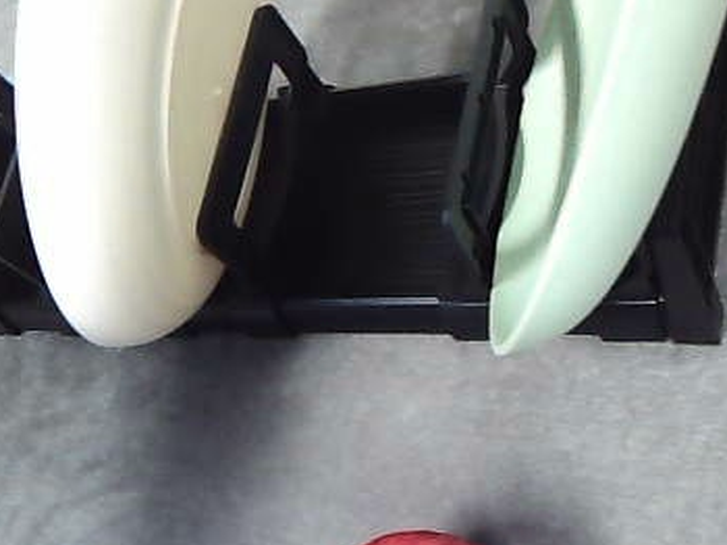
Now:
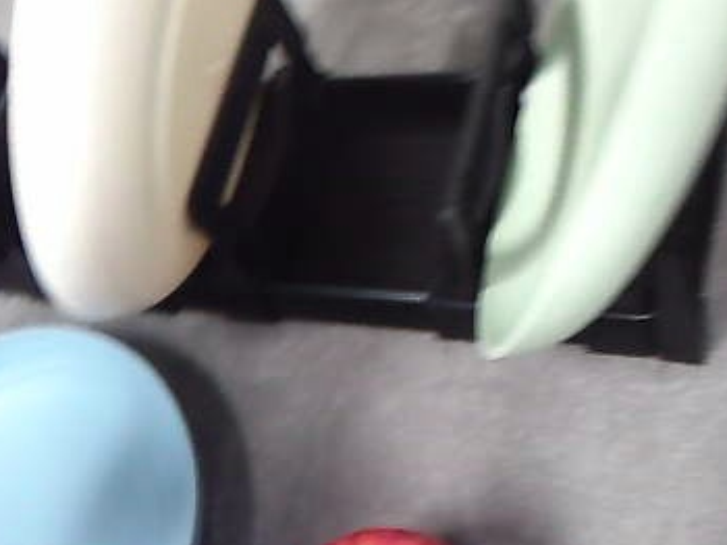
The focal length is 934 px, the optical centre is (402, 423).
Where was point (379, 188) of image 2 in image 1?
[386, 196]
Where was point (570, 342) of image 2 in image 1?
[579, 332]
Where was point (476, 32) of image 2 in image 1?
[473, 33]
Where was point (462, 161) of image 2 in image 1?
[458, 163]
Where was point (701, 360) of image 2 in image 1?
[716, 340]
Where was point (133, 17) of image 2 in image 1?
[124, 54]
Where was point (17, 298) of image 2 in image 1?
[49, 336]
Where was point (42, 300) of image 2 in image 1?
[72, 335]
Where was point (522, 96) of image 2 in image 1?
[522, 93]
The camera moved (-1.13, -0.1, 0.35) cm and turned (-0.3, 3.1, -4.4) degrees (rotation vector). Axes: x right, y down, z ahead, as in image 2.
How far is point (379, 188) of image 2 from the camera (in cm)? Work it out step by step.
Match in image 1: (386, 196)
Lens distortion: small
Corrected for the turn = (386, 196) rotated by (0.3, -3.1, 4.4) degrees = (353, 188)
Shift in x = 353 − 379 = -26 px
Pixels from centre = 353 − 402 = -49 px
Depth = (focal length × move right − pixels from centre × move ahead) / shift = (934 × (-1.13) − (-49) × 0.35) / (-26) = (-1055.42 − (-17.15)) / (-26) = -1038.27 / (-26) = 39.9 cm
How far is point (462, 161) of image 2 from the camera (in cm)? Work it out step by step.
Match in image 1: (458, 163)
Lens distortion: small
Corrected for the turn = (458, 163) rotated by (0.3, -3.1, 4.4) degrees = (427, 161)
Shift in x = 427 − 462 = -35 px
Pixels from centre = 427 − 402 = 25 px
Depth = (focal length × move right − pixels from centre × move ahead) / shift = (934 × (-1.13) − 25 × 0.35) / (-35) = (-1055.42 − 8.75) / (-35) = -1064.17 / (-35) = 30.4 cm
